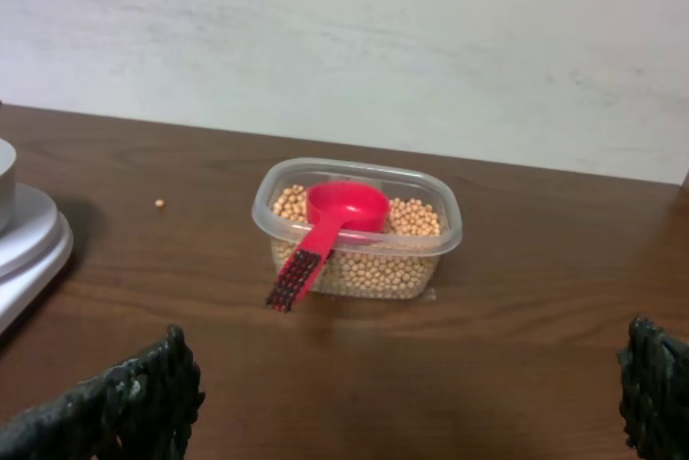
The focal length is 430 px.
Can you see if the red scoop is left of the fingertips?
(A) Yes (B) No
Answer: (A) Yes
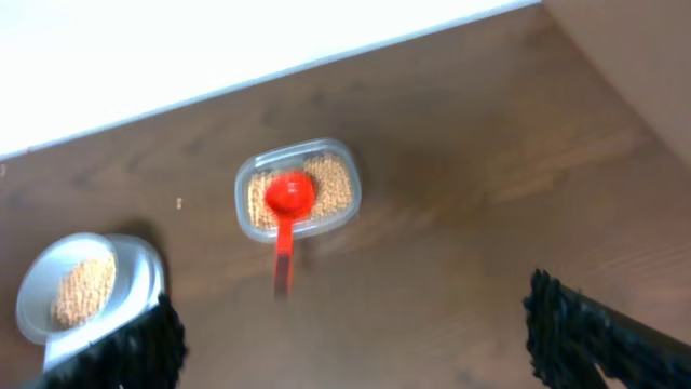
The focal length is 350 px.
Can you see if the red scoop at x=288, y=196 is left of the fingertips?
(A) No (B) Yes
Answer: (B) Yes
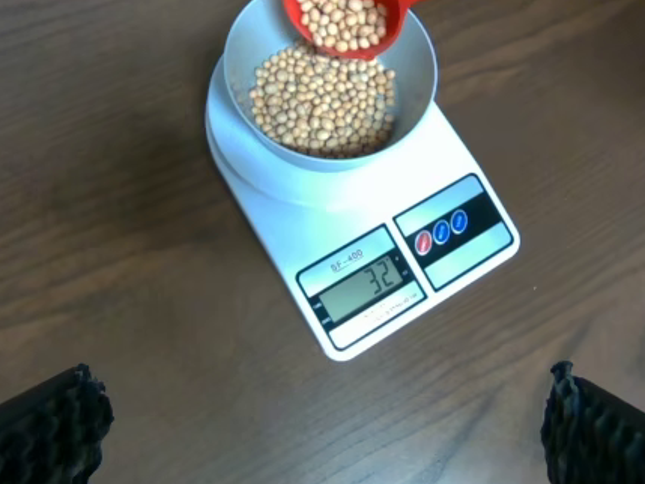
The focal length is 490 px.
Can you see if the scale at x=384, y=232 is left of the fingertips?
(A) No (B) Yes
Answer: (A) No
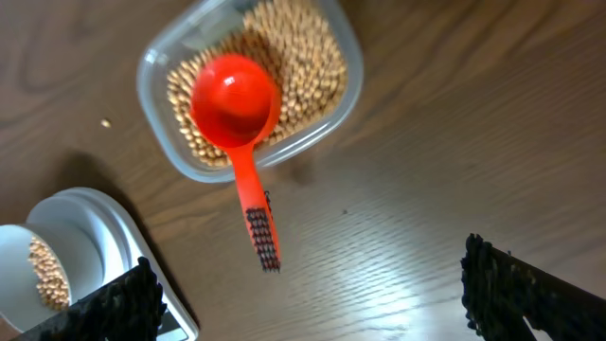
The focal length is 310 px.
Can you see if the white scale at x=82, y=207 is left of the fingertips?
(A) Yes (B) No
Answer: (A) Yes
